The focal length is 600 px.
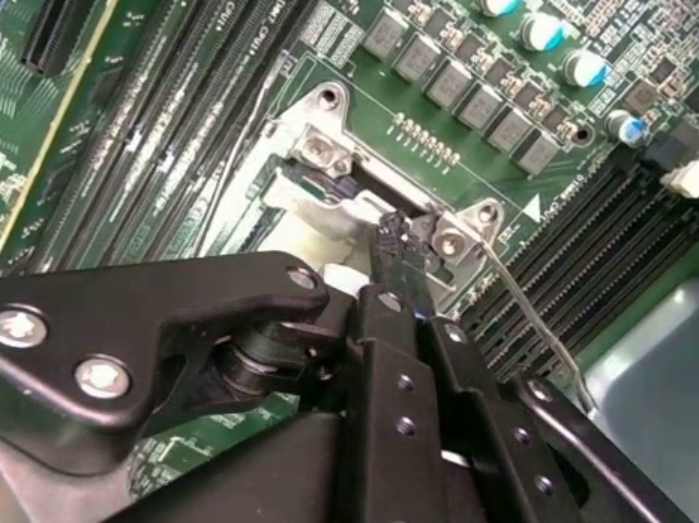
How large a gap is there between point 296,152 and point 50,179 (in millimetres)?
63

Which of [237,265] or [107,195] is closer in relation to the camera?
[237,265]

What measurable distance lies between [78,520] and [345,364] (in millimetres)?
52

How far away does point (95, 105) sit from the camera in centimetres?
14.9

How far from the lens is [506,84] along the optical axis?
0.522ft

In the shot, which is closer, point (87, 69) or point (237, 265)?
point (237, 265)

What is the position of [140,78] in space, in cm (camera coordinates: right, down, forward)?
(-5.5, -4.8, 15.8)

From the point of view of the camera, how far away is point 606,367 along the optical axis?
193 mm

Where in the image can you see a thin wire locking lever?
(540, 330)

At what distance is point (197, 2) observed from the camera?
0.495 ft

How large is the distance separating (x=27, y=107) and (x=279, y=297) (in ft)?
0.355

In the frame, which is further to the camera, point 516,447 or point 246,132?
point 246,132

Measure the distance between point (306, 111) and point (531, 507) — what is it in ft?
0.384

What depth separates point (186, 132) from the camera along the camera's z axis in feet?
0.540

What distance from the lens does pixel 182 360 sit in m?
0.096

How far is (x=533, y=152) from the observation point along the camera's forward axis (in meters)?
0.160

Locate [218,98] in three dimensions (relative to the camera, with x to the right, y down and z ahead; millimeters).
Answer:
(-35, -44, 161)

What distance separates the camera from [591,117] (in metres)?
0.163
